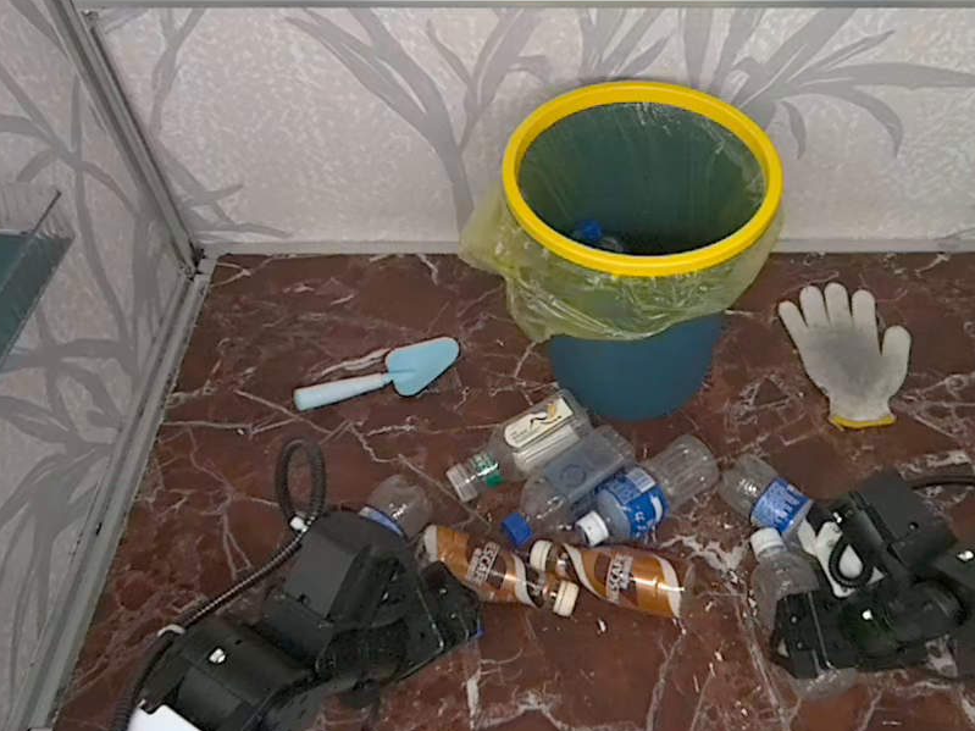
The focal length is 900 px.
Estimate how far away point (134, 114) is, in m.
1.085
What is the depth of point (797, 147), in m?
1.172
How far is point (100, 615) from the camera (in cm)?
91.8
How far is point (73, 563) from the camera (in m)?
1.001
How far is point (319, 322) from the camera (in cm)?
116.9
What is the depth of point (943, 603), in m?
0.606
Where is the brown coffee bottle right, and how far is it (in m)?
(647, 580), 0.873 m
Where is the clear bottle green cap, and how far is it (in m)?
(480, 472), 0.974 m
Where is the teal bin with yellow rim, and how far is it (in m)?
(631, 177), 1.017 m
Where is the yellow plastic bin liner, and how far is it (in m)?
(614, 210), 1.031 m
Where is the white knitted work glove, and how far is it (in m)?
(860, 364), 1.105 m
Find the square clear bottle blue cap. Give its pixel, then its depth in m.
(587, 465), 0.967 m
